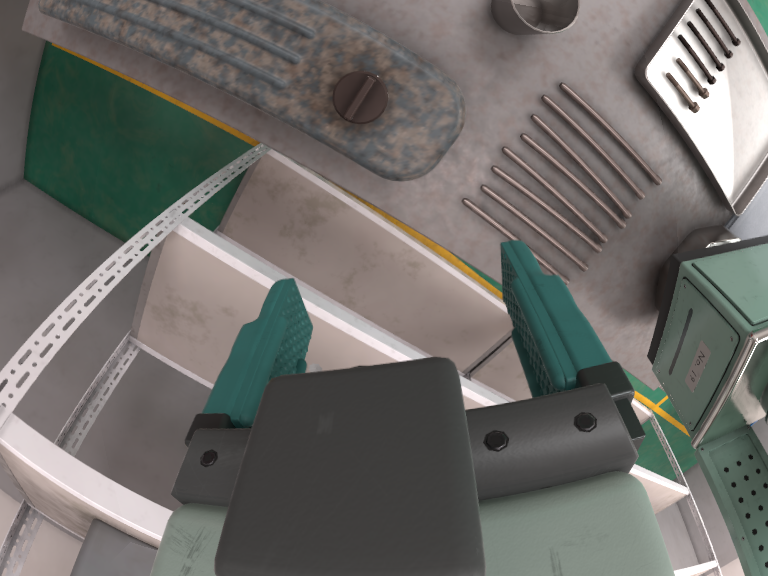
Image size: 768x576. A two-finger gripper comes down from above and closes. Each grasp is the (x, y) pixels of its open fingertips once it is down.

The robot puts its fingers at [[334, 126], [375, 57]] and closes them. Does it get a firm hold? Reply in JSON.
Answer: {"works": true}

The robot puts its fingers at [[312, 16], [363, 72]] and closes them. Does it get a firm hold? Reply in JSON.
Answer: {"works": false, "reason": "finger_hits_object"}

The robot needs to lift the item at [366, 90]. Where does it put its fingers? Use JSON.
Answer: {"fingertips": [[334, 68], [385, 125]]}

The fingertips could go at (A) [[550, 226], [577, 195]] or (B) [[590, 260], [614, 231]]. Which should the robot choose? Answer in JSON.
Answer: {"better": "A", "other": "slips"}

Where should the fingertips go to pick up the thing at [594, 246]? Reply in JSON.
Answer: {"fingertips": [[542, 219], [568, 187]]}

